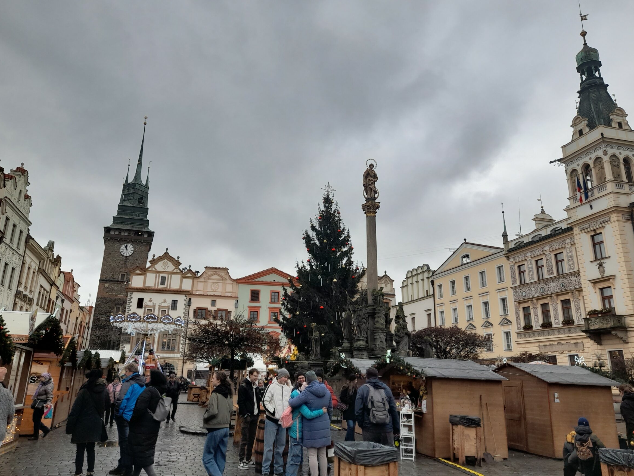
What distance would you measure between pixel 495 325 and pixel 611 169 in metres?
15.7

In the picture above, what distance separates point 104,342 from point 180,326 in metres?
29.4

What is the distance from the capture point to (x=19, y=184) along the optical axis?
28307 millimetres

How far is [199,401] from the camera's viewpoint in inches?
952

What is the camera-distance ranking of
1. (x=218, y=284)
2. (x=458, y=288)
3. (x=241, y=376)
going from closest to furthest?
(x=241, y=376), (x=458, y=288), (x=218, y=284)

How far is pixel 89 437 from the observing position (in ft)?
23.1

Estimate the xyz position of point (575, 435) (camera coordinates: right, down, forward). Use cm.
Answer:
(394, 301, 687)

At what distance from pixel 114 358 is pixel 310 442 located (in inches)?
1031

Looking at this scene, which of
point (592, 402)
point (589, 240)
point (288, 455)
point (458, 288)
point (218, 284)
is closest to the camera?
point (288, 455)

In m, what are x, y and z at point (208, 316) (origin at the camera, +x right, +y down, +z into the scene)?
(-12.01, 8.73, 49.56)

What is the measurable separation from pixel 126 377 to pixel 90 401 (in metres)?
1.07

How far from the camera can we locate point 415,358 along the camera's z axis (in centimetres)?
1124

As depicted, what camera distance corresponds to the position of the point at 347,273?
117 feet

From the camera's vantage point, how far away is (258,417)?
29.4ft

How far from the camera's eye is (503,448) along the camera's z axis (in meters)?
10.1

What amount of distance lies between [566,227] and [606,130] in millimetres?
7316

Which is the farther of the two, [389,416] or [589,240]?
[589,240]

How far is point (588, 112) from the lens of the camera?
1340 inches

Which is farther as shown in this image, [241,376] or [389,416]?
[241,376]

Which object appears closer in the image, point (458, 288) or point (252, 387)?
point (252, 387)

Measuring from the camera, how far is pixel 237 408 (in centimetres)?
905

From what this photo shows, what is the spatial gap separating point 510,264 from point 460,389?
32.0 metres

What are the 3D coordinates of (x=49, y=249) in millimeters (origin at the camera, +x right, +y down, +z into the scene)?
(-22435, 965, 37198)
